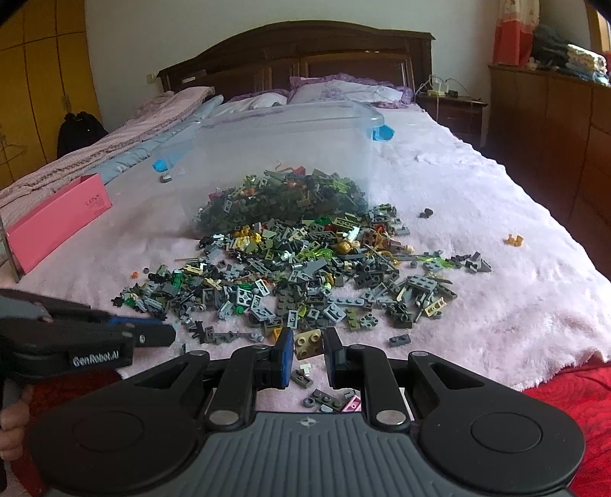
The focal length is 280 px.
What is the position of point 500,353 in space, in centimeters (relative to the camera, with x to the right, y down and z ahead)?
(15.6, 7.1, 18.4)

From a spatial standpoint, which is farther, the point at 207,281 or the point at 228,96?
the point at 228,96

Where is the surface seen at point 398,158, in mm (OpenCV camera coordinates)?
(201, -241, 583)

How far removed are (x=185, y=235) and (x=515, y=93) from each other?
6.624 feet

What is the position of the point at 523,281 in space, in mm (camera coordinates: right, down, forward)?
(229, 17, 239)

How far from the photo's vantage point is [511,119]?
4.348ft

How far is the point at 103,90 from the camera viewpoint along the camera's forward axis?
6.285ft

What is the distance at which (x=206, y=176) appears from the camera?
1.059 ft

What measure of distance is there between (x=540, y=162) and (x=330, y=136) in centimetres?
155.1

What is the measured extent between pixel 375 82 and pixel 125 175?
62.48 inches

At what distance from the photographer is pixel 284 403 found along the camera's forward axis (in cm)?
18.3

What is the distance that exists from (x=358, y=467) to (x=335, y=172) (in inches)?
12.83

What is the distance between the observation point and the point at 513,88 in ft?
3.979

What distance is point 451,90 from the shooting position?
4.931ft

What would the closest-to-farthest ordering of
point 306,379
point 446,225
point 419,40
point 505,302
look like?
point 306,379
point 505,302
point 446,225
point 419,40

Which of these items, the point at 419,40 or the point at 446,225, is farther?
the point at 419,40

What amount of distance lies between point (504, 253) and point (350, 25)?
2.049 m

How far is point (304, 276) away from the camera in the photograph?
286mm

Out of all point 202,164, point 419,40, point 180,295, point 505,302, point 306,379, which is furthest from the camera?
point 419,40

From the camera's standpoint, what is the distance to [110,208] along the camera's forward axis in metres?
0.572

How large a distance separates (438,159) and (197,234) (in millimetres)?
527

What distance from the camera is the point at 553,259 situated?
10.17 inches

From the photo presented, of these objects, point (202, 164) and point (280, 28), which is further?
point (280, 28)
